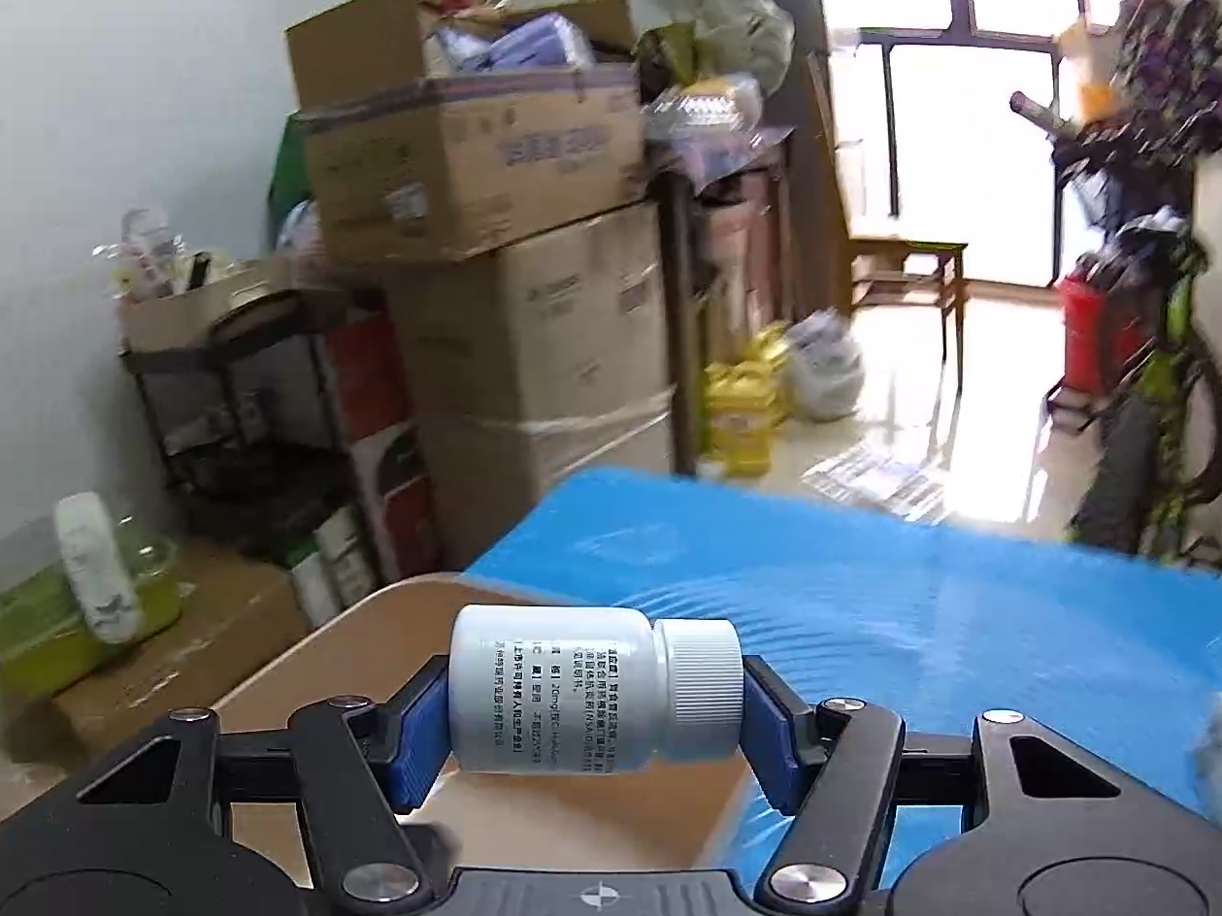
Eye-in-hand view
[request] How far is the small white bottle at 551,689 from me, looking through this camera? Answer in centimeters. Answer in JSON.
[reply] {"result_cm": 11.4}
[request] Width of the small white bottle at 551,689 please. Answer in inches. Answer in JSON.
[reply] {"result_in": 1.1}
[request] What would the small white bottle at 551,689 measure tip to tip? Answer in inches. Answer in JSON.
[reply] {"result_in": 1.9}
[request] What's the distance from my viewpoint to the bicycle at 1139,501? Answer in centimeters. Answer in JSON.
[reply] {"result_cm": 53.5}
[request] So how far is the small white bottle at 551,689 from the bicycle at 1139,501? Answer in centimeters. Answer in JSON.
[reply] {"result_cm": 66.4}
